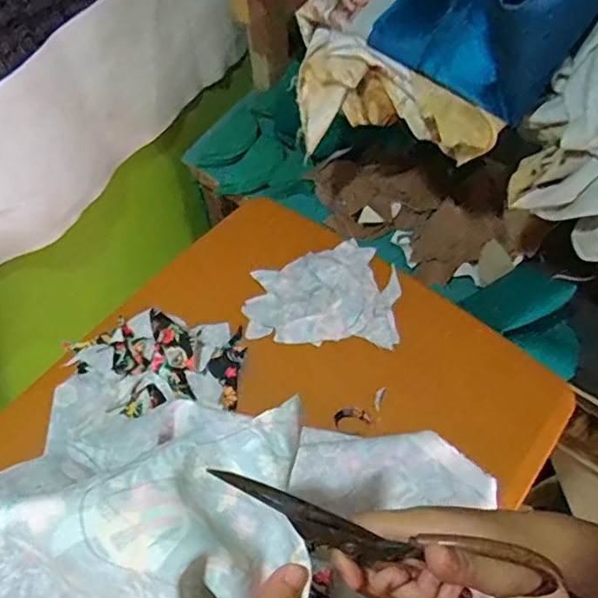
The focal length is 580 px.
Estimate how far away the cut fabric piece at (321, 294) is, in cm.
69.1
